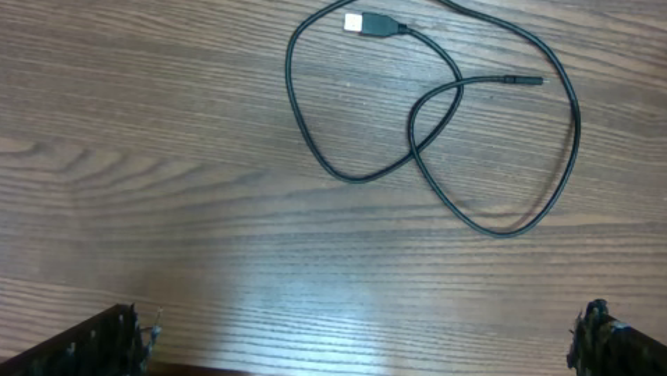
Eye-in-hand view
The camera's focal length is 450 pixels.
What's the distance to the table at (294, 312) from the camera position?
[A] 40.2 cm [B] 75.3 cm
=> A
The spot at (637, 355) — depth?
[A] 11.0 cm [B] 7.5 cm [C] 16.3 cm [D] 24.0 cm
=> B
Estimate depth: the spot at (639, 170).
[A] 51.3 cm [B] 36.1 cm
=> B
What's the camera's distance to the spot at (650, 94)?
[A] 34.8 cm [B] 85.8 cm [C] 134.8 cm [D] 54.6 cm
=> A
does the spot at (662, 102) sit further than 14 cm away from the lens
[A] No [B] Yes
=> B
